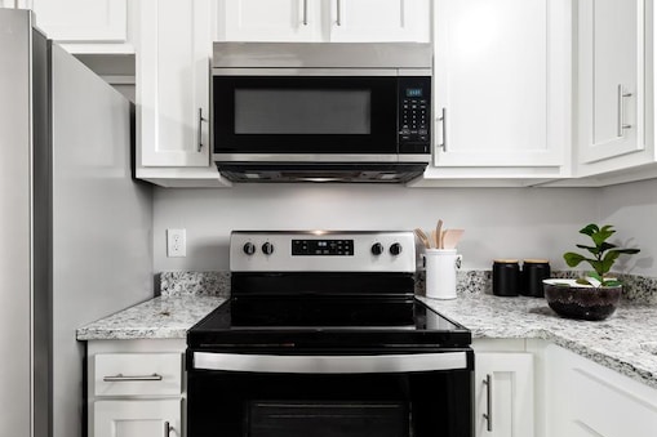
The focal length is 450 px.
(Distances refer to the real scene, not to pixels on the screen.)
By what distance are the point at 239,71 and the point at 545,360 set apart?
4.37 ft

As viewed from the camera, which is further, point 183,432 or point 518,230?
point 518,230

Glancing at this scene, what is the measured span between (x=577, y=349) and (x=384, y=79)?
103cm

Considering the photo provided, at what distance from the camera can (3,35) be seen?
1.06m

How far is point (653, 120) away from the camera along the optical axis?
49.5 inches

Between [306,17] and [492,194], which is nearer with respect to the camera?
[306,17]

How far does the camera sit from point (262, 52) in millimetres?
1553

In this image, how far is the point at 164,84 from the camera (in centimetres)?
161

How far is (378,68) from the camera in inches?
61.9

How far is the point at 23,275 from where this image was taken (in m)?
1.06

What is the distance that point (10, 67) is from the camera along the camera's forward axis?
3.49ft

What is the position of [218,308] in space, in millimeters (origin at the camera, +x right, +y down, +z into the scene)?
(-397, 326, 1606)

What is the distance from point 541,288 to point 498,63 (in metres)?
0.91

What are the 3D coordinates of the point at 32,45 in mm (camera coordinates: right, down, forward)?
(-721, -422, 1083)

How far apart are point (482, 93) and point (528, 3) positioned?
0.37 m

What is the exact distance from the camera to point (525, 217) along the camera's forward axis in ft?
6.52

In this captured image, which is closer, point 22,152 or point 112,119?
point 22,152

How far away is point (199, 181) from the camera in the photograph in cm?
174

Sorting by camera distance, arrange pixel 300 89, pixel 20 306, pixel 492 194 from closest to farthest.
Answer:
pixel 20 306 → pixel 300 89 → pixel 492 194

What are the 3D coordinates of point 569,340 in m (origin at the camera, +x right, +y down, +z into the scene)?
(0.62, 0.32, 1.17)

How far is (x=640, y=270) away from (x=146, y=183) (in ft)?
6.52

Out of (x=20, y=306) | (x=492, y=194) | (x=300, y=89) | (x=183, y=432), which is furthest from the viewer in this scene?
(x=492, y=194)

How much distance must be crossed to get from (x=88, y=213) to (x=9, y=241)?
0.29 m
